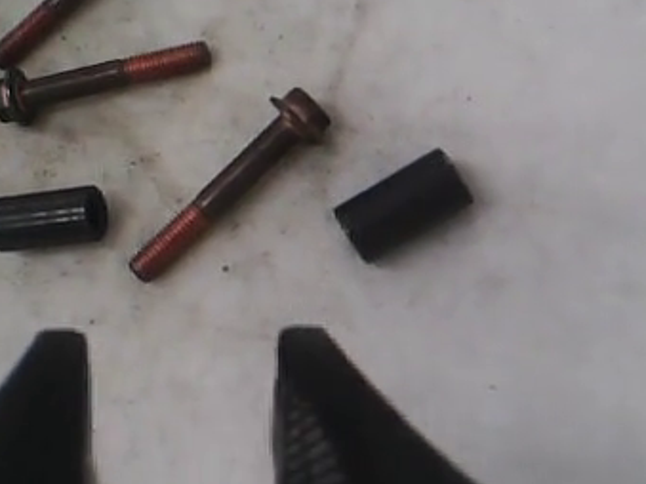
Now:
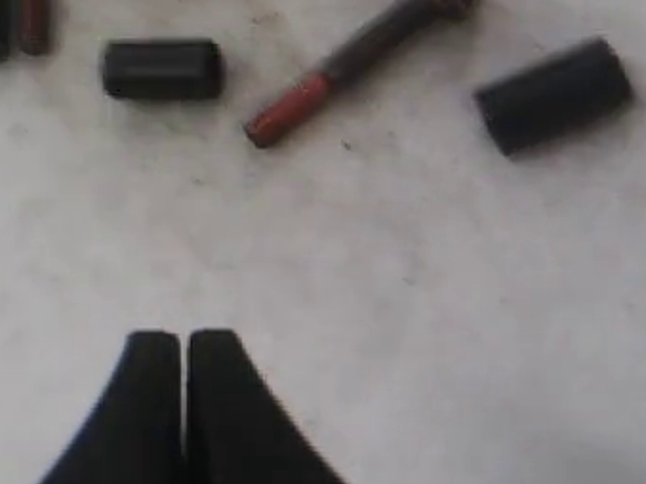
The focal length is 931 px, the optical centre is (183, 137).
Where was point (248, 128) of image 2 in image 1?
[133, 264]
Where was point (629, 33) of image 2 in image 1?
[465, 141]
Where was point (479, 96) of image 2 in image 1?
[340, 211]
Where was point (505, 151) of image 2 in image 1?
[368, 258]
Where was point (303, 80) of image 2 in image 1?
[181, 215]
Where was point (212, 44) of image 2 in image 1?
[94, 190]
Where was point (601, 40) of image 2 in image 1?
[439, 152]
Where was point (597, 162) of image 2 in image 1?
[453, 261]
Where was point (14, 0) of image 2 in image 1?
out of view
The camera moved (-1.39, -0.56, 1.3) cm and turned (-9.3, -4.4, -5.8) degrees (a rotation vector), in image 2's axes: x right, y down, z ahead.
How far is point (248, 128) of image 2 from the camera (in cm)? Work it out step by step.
Same point in image 1: (133, 264)
Lens distortion: small
Corrected for the turn = (133, 264) rotated by (9.3, 4.4, 5.8) degrees = (200, 110)
Shift in x = 200 - 248 = -48 px
Pixels from centre = 200 - 183 = 17 px
Depth = (focal length * move right - pixels from centre * move ahead) / shift = (931 * (-1.39) - 17 * 1.3) / (-48) = (-1294.09 - 22.1) / (-48) = -1316.19 / (-48) = 27.4 cm
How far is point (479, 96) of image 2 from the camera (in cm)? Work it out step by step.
Same point in image 1: (340, 211)
Lens distortion: small
Corrected for the turn = (340, 211) rotated by (9.3, 4.4, 5.8) degrees = (414, 79)
Shift in x = 414 - 479 = -65 px
Pixels from centre = 414 - 183 = 231 px
Depth = (focal length * move right - pixels from centre * move ahead) / shift = (931 * (-1.39) - 231 * 1.3) / (-65) = (-1294.09 - 300.3) / (-65) = -1594.39 / (-65) = 24.5 cm
